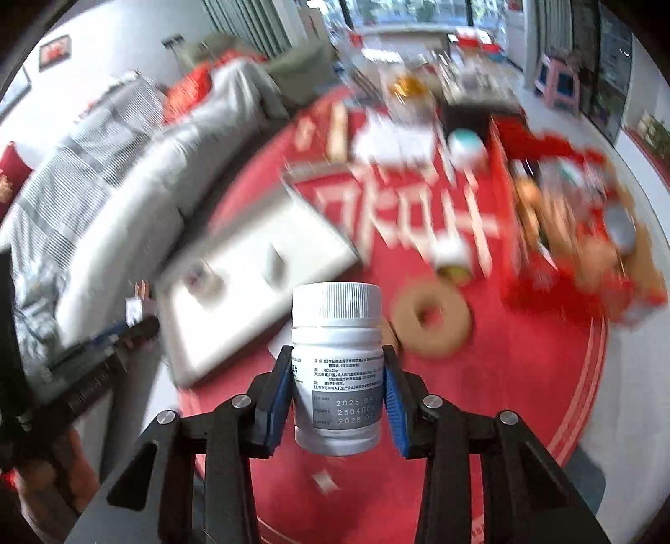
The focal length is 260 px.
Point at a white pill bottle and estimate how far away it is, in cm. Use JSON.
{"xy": [338, 355], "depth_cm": 9.2}
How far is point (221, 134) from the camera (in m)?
1.035
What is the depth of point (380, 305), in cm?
10.4
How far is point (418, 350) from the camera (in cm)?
23.9
